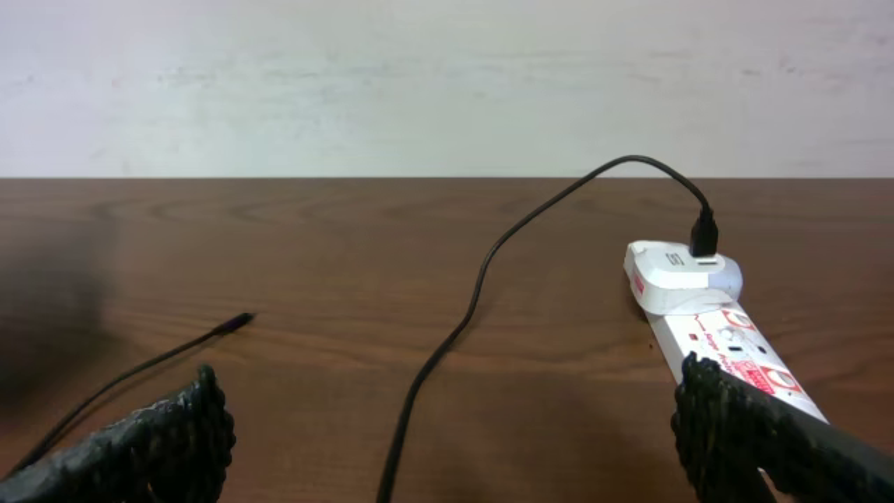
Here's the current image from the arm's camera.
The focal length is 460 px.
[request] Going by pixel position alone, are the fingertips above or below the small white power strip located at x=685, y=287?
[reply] below
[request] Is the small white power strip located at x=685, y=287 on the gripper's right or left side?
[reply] right
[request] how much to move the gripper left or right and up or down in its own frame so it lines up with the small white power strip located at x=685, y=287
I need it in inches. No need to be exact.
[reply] right by 7 inches; down by 3 inches
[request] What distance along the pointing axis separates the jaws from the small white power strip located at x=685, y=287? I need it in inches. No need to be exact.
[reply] 8 inches
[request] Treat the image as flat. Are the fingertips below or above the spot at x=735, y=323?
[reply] below
